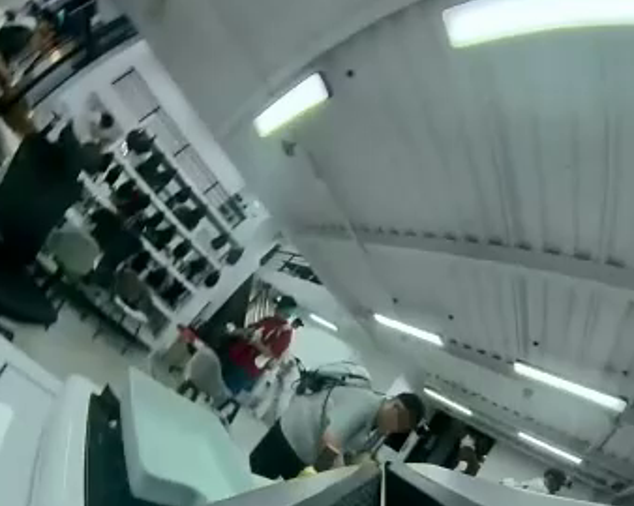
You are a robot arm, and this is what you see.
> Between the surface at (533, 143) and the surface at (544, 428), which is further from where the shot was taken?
The surface at (544, 428) sits farther back.
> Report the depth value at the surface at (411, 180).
Depth: 2.59m.
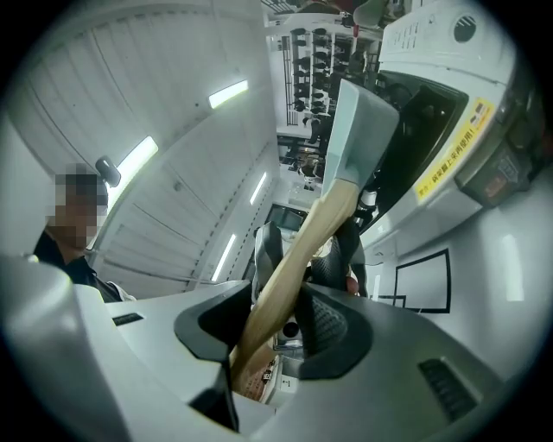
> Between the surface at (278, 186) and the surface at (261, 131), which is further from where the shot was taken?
The surface at (278, 186) sits farther back.
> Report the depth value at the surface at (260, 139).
Depth: 3.96m.
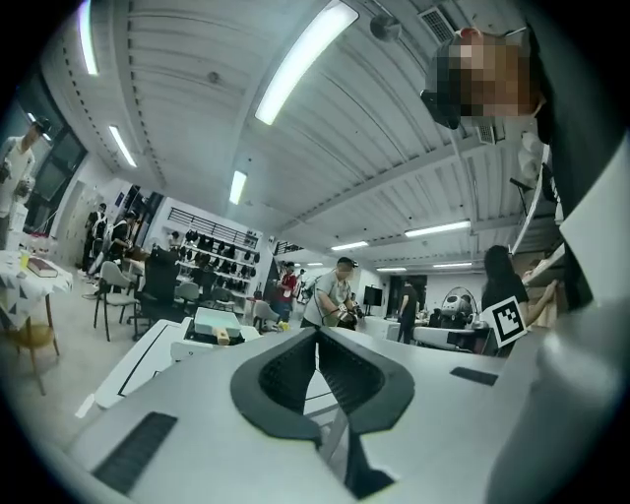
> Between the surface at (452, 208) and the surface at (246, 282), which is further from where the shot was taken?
The surface at (246, 282) sits farther back.
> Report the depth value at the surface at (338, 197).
Depth: 2.75m.
